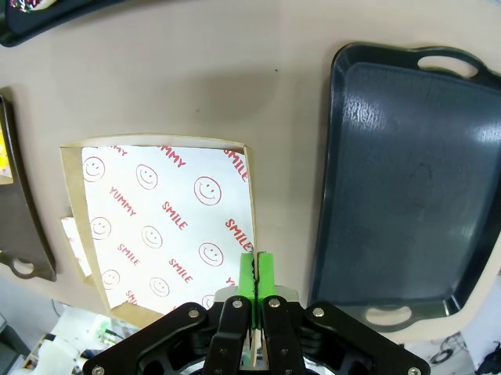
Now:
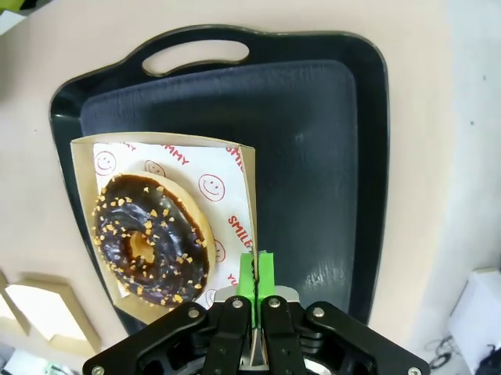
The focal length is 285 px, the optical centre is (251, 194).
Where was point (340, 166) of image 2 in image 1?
[495, 156]
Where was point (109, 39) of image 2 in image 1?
[383, 23]
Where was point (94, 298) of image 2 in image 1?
[273, 246]
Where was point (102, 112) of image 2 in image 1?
[368, 78]
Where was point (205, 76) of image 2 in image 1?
[446, 79]
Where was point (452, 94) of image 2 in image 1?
out of view
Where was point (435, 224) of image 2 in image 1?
out of view
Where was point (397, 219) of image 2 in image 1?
out of view
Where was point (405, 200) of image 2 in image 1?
out of view
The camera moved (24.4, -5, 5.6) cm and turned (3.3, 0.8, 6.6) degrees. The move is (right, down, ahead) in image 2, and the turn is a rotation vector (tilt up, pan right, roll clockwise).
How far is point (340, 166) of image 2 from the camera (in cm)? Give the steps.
In image 1: (495, 156)
Lens distortion: too large to triangulate
Estimated depth ≈ 23.3 cm
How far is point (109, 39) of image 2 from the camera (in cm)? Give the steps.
In image 1: (383, 23)
Lens distortion: too large to triangulate
Estimated depth ≈ 20.4 cm
